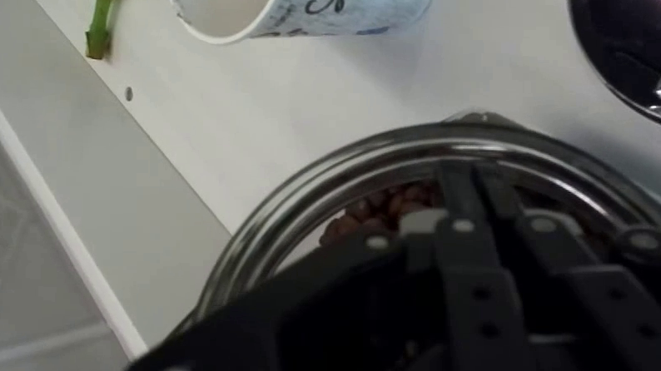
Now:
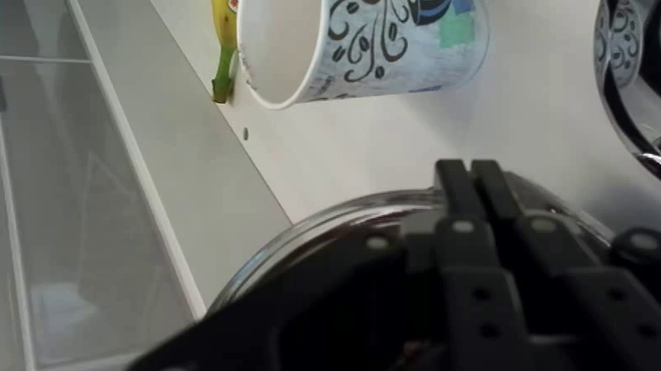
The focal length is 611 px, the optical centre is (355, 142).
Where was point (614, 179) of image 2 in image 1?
[582, 118]
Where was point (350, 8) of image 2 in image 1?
out of view
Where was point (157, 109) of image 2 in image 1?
[16, 66]
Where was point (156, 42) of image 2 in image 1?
out of view
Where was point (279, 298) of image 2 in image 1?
on the gripper
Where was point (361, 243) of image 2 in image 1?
on the gripper
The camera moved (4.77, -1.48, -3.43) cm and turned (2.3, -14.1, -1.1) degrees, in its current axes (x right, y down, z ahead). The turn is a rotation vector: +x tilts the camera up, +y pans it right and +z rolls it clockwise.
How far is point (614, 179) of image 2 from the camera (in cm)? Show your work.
In image 1: (582, 118)
Lens distortion: small
Without the rotation = (582, 118) rotated by (-2.3, 14.1, 1.1) degrees = (775, 148)
Shift in x = 775 - 614 = 161 px
Pixels from centre = 775 - 355 = 420 px
Depth = (focal length · move right - pixels from centre · move ahead) / shift = (611 · 4.77 - 420 · (-3.43)) / 161 = (2914.47 - (-1440.6)) / 161 = 4355.07 / 161 = 27.1 cm
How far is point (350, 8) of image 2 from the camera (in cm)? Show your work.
In image 1: out of view, so can't triangulate
Depth ≈ 26.8 cm
